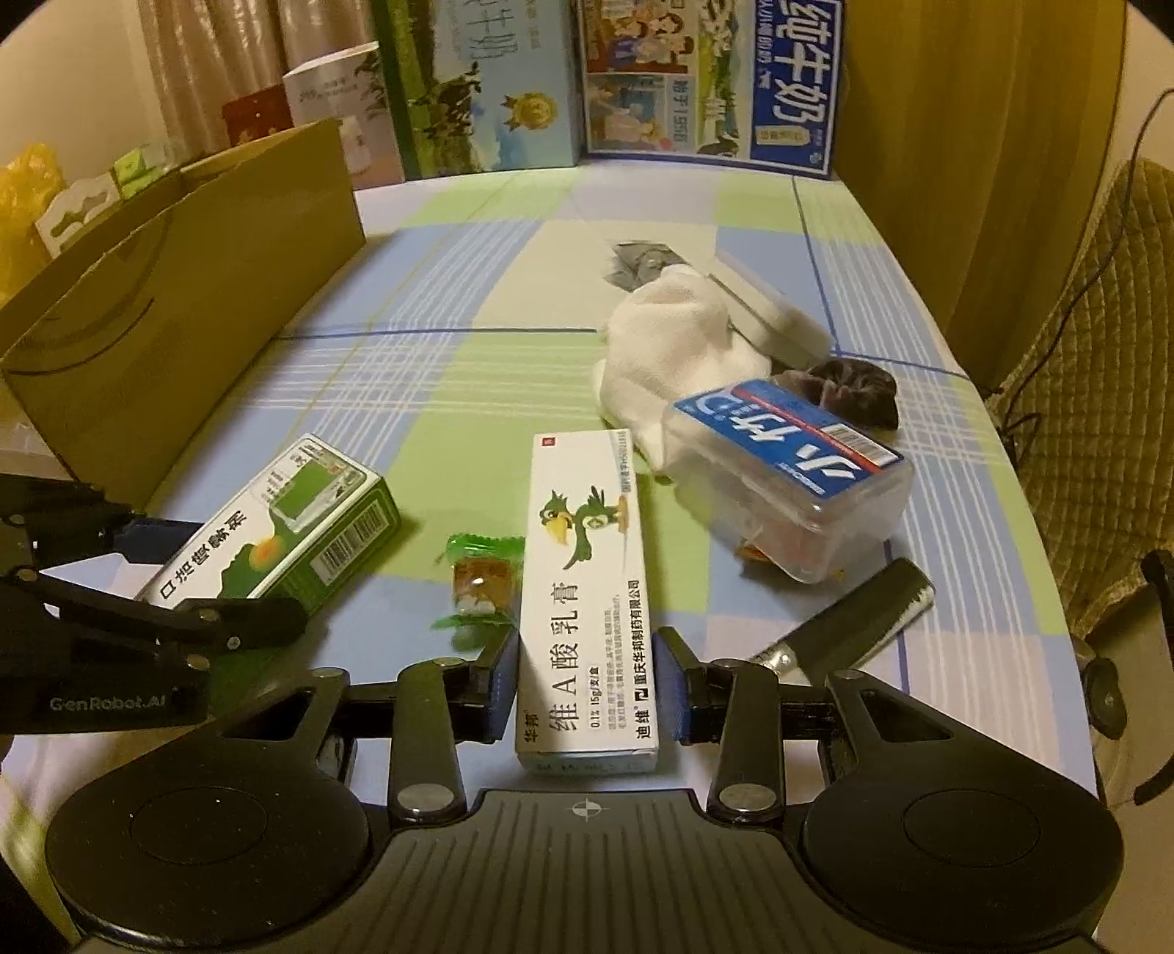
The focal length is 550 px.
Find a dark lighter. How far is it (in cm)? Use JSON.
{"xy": [852, 624], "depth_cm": 17.2}
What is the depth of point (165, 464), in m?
0.26
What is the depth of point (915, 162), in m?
0.52
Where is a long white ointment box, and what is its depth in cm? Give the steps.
Pixel: (588, 558)
Endpoints: (522, 602), (648, 602)
Apparent size = 648 − 522 = 126 px
Actual size ≈ 3.4 cm
Depth = focal length × actual size ÷ apparent size = 550 × 3.4 ÷ 126 = 14.8 cm
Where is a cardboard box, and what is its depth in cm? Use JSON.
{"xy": [184, 309], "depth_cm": 24.9}
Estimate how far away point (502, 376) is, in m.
0.29
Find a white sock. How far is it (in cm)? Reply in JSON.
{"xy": [676, 353], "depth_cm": 23.2}
